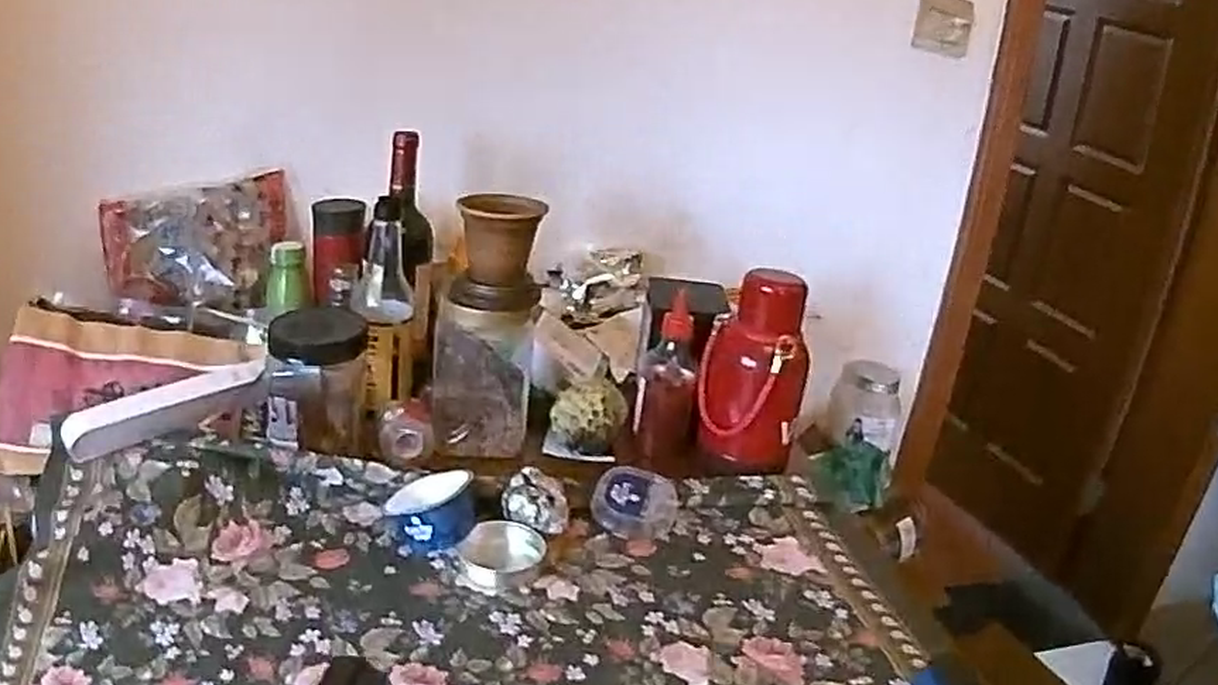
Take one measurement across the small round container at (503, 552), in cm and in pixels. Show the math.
Actual span ≈ 7.1 cm
Edge pixels: (457, 556), (544, 556)
Apparent span = 544 - 457 = 87 px
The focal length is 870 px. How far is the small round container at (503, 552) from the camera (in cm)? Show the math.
Depth = focal length * actual span / apparent span = 870 * 7.1 / 87 = 71.0 cm
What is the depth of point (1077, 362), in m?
1.939
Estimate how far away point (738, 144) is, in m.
1.068
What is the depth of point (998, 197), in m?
1.178
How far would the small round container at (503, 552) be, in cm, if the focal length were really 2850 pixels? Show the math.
Depth = focal length * actual span / apparent span = 2850 * 7.1 / 87 = 232.6 cm
